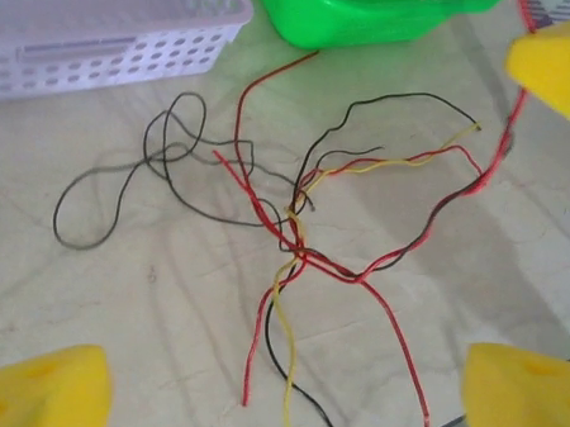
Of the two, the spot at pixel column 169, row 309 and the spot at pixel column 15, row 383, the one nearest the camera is the spot at pixel column 15, row 383.
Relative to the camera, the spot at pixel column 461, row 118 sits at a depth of 54.1 centimeters.
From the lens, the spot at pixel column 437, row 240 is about 45.9 centimeters away.
